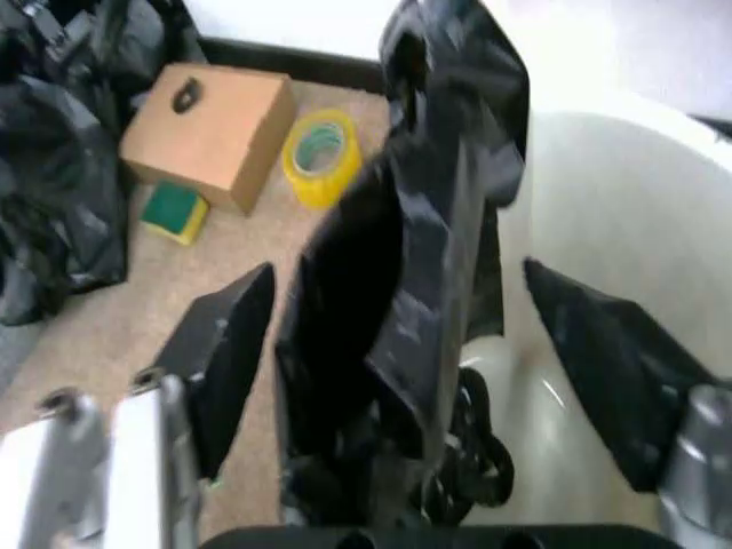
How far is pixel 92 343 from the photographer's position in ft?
1.936

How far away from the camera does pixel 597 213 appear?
24.5cm

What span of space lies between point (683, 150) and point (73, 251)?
2.506 feet

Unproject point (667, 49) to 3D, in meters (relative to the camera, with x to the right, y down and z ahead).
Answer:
(0.323, -0.181, 0.394)

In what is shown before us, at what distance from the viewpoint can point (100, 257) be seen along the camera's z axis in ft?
2.016

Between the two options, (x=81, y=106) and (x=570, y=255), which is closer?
(x=570, y=255)

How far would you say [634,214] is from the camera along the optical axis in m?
0.228

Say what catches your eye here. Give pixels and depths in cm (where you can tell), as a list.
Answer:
- garbage bag (424, 276)
- trash bin (619, 216): 23.6 cm

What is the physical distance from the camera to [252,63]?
2.396ft

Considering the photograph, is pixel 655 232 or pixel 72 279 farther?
pixel 72 279

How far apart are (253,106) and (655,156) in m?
0.564

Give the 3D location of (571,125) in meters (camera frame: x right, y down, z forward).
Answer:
(0.126, -0.069, 0.225)

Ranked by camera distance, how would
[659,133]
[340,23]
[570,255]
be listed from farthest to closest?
[340,23] > [570,255] > [659,133]

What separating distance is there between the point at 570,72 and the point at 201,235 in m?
0.564

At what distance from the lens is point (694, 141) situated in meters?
0.188

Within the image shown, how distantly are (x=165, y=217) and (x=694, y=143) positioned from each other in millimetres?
664

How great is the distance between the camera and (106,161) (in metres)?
0.638

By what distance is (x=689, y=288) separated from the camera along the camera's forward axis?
220mm
